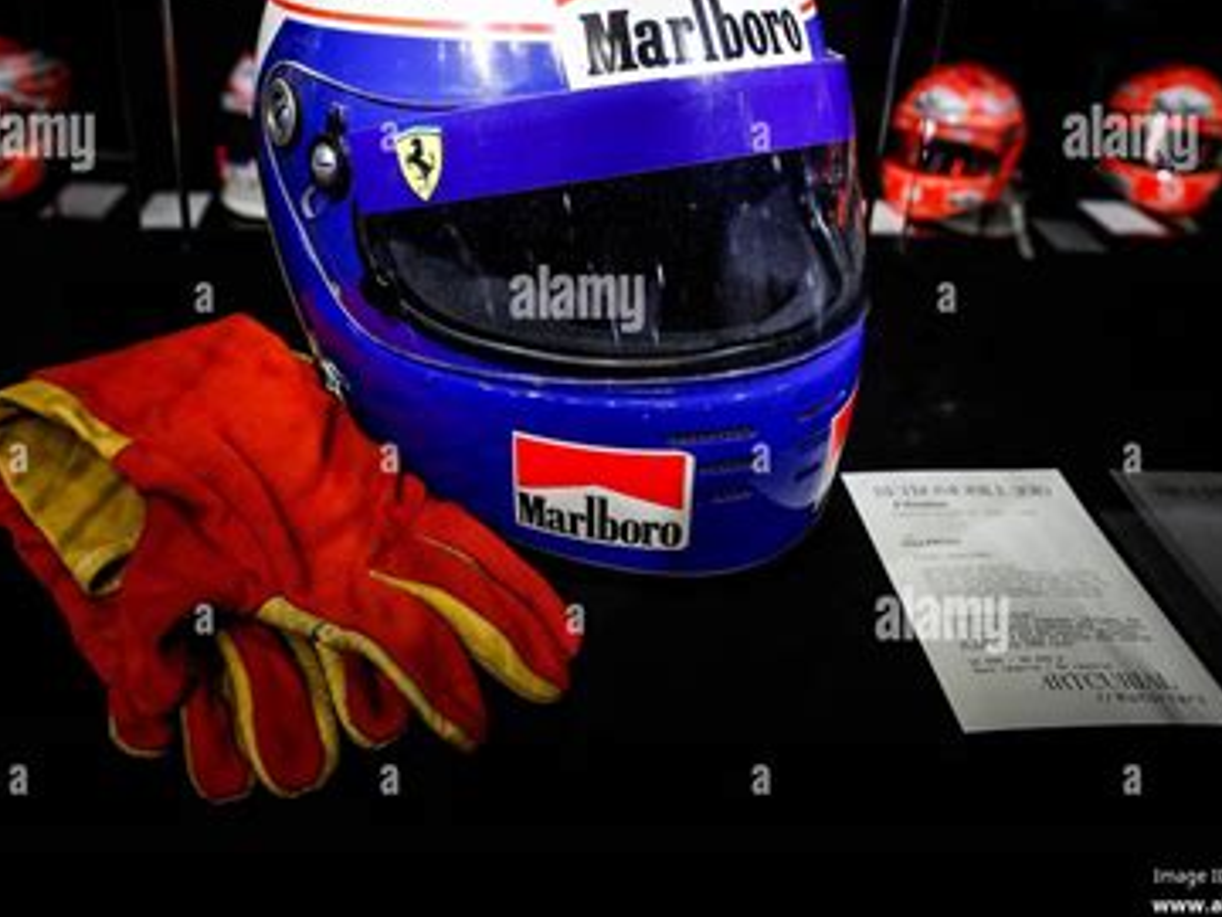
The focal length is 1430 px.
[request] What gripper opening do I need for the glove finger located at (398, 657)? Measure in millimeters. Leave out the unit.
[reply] 29
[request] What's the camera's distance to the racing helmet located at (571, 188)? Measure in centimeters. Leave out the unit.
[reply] 52.9
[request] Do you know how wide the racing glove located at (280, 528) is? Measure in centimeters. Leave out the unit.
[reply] 13.0
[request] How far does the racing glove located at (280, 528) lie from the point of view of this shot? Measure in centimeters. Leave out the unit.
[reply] 55.8
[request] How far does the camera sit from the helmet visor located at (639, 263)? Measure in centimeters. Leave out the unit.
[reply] 53.9
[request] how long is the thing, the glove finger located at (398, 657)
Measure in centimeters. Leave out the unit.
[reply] 8.9
